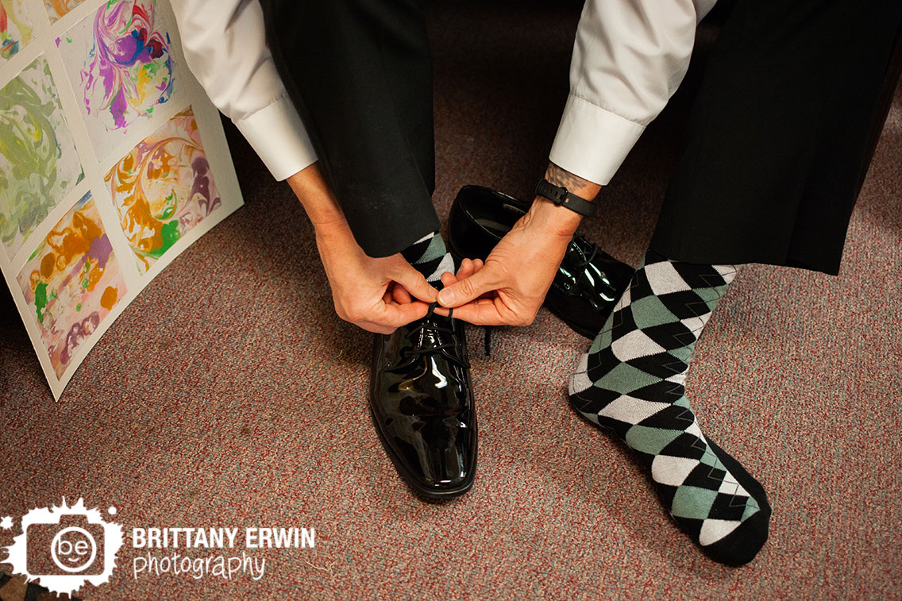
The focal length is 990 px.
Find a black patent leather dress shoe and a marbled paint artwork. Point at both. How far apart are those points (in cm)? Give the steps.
Black patent leather dress shoe: pixel (425, 405), depth ~ 99.3 cm
Marbled paint artwork: pixel (72, 282), depth ~ 103.0 cm
Gap in the image plane ~ 38.8 cm
Depth gap = 103.0 - 99.3 = 3.7 cm
Straight-line distance = sqrt(gap in the image plane**2 + depth gap**2) = sqrt(38.8**2 + 3.7**2) = 39.0 cm
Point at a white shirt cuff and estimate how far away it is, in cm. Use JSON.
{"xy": [592, 140], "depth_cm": 92.7}
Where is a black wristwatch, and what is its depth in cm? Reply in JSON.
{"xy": [564, 198], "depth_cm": 95.2}
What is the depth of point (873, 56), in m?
0.866
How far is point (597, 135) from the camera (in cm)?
92.4
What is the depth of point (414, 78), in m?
0.925
